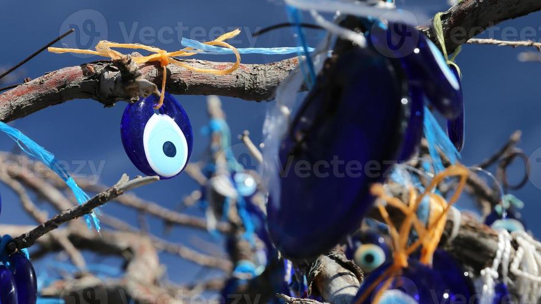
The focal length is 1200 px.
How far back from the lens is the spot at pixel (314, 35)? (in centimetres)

44.7cm

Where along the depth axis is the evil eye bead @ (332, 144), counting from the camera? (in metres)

0.423m

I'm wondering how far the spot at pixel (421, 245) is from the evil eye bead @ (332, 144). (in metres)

0.057m

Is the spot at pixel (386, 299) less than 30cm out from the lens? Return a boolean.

false

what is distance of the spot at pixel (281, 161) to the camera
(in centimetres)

43.9cm

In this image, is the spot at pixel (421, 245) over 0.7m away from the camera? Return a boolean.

false

